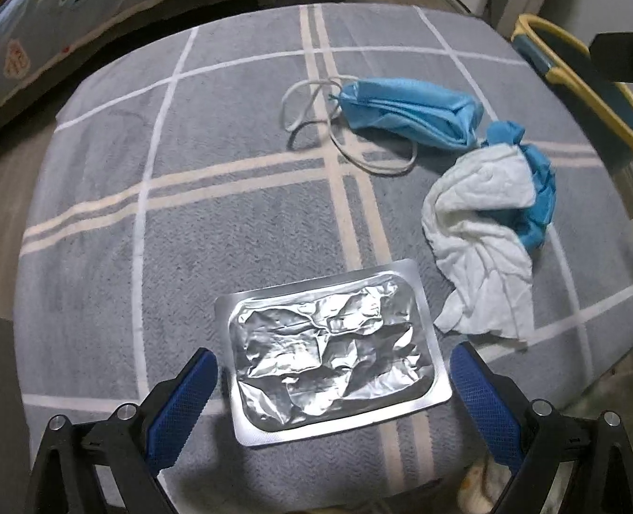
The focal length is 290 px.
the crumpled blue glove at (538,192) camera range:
11.1 centimeters
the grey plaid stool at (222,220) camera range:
14.8 centimeters
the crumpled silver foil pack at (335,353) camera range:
12.3 centimeters
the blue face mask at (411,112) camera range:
14.1 centimeters
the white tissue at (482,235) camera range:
12.1 centimeters
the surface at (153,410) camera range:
6.7 centimeters
